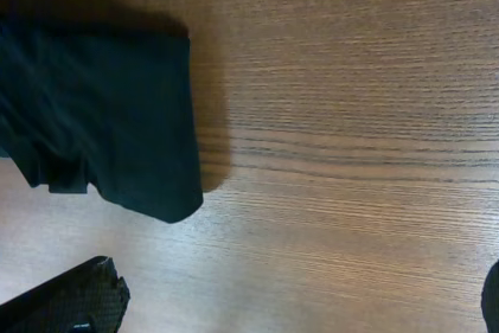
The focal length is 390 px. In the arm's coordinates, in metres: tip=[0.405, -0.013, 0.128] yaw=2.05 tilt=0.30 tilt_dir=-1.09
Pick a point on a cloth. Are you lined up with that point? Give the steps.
Cloth: pixel (62, 96)
Spot straight below the gripper: (376, 136)
Gap right in the picture ≈ -0.194 m
Gap up in the picture ≈ 0.014 m
Picture right, in the arm's axes = (cos(yaw), sin(yaw)) = (cos(2.05), sin(2.05)) = (-0.461, 0.887)
Picture up, in the arm's axes = (-sin(yaw), cos(yaw)) = (-0.887, -0.461)
Move = gap right × picture right + gap up × picture up = -0.194 × (-0.461, 0.887) + 0.014 × (-0.887, -0.461) = (0.077, -0.179) m
Goal = tip + move = (0.405, -0.013) + (0.077, -0.179) = (0.482, -0.192) m
Distance to move = √(0.077² + (-0.179)²) = 0.195 m
Lined up (within 0.02 m)? 0.195 ≥ 0.02, so no
